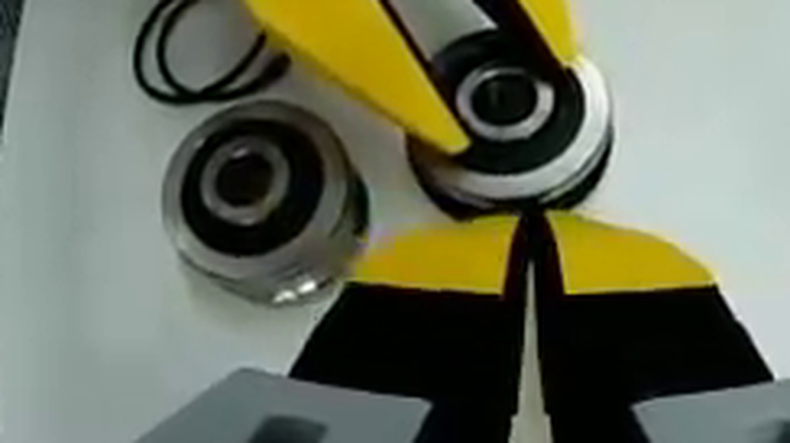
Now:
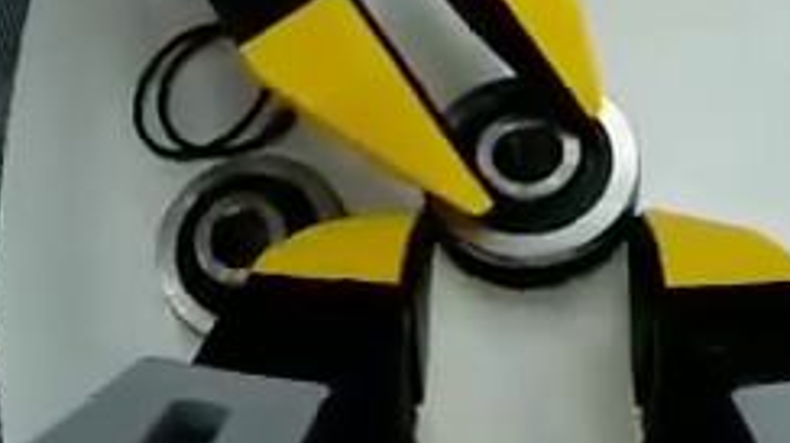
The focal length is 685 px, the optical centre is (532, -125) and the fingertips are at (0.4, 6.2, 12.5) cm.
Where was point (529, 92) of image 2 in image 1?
[509, 42]
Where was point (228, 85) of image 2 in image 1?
[226, 32]
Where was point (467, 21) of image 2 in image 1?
out of view
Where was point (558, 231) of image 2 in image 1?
[529, 173]
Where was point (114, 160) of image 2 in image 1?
[116, 104]
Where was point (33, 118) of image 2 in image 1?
[37, 65]
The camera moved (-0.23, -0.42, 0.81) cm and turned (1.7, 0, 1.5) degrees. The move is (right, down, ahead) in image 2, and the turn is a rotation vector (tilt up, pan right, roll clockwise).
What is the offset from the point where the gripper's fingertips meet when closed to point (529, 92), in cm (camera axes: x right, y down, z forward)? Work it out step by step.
Same point in image 1: (509, 42)
Lens distortion: too large to triangulate
Depth by eye ≈ 13.2 cm
Right of the camera = (x - centre x) · depth / focal length = (529 - 532) · 13.2 / 685 = -0.1 cm
Down from the camera = (y - centre y) · depth / focal length = (92 - (-125)) · 13.2 / 685 = 4.2 cm
Offset = (right, down, depth) - fingertips = (-0.1, 4.2, 13.2) - (0.4, 6.2, 12.5) = (-0.5, -2.0, 0.7) cm
Would the fingertips close on that exact spot? no
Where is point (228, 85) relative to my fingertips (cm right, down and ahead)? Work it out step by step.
Same point in image 1: (226, 32)
Lens distortion: too large to triangulate
Depth by eye ≈ 16.1 cm
Right of the camera ≈ -8.0 cm
Down from the camera ≈ 5.5 cm
Offset = (right, down, depth) - fingertips = (-8.0, 5.5, 16.1) - (0.4, 6.2, 12.5) = (-8.4, -0.7, 3.6) cm
Would the fingertips close on that exact spot? no
